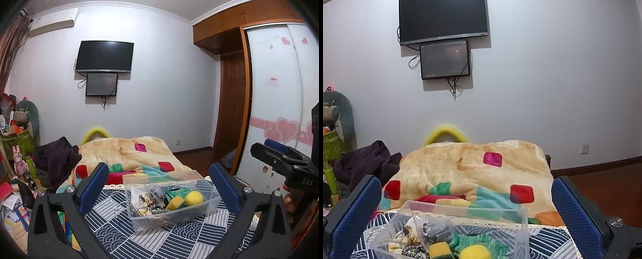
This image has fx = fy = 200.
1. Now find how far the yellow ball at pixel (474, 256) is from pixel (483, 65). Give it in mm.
Around 1496 mm
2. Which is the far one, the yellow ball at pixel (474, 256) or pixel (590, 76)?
Pixel (590, 76)
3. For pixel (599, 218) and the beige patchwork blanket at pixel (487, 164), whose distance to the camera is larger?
The beige patchwork blanket at pixel (487, 164)
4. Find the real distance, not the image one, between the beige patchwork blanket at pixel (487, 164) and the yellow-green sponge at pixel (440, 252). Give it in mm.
Around 621 mm
